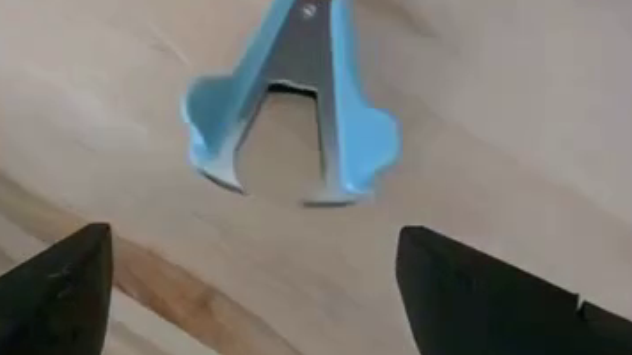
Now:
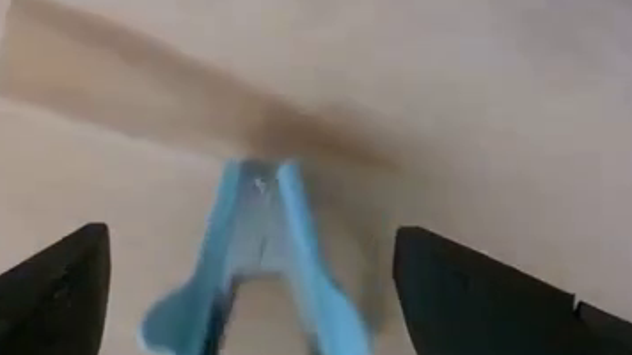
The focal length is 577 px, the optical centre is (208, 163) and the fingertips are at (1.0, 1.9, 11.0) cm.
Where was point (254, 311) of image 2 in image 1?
[280, 121]
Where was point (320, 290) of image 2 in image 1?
[349, 110]
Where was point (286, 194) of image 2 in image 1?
[334, 24]
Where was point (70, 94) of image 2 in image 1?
out of view
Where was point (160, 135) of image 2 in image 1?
out of view
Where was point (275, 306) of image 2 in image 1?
[300, 120]
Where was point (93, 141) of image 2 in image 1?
out of view
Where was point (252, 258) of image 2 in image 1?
[289, 74]
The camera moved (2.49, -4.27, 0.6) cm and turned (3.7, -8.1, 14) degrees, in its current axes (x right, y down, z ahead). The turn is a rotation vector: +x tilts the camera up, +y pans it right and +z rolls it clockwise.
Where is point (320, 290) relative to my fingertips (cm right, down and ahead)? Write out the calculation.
In image 1: (349, 110)
Lens distortion: small
Corrected for the turn = (349, 110) rotated by (-3.7, 8.1, -14) degrees = (424, 102)
Shift in y = 102 - 290 = -188 px
Pixels from centre = 102 - 163 = -61 px
Depth = (focal length * move down - pixels from centre * move ahead) / shift = (577 * (-4.27) - (-61) * 0.6) / (-188) = (-2463.79 - (-36.6)) / (-188) = -2427.19 / (-188) = 12.9 cm
Right of the camera = (x - centre x) * depth / focal length = (320 - 208) * 12.9 / 577 = 2.5 cm
Down from the camera = (y - centre y) * depth / focal length = (290 - 163) * 12.9 / 577 = 2.8 cm
Offset = (right, down, depth) - fingertips = (2.5, 2.8, 12.9) - (1.0, 1.9, 11.0) = (1.5, 0.9, 1.9) cm
Would closing now pinch that exact spot? no
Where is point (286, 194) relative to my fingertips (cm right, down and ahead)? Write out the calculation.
In image 1: (334, 24)
Lens distortion: small
Corrected for the turn = (334, 24) rotated by (-3.7, 8.1, -14) degrees = (385, 21)
Shift in y = 21 - 194 = -173 px
Pixels from centre = 21 - 163 = -142 px
Depth = (focal length * move down - pixels from centre * move ahead) / shift = (577 * (-4.27) - (-142) * 0.6) / (-173) = (-2463.79 - (-85.2)) / (-173) = -2378.59 / (-173) = 13.7 cm
Right of the camera = (x - centre x) * depth / focal length = (286 - 208) * 13.7 / 577 = 1.9 cm
Down from the camera = (y - centre y) * depth / focal length = (194 - 163) * 13.7 / 577 = 0.7 cm
Offset = (right, down, depth) - fingertips = (1.9, 0.7, 13.7) - (1.0, 1.9, 11.0) = (0.9, -1.2, 2.7) cm
Would closing now pinch that exact spot? no
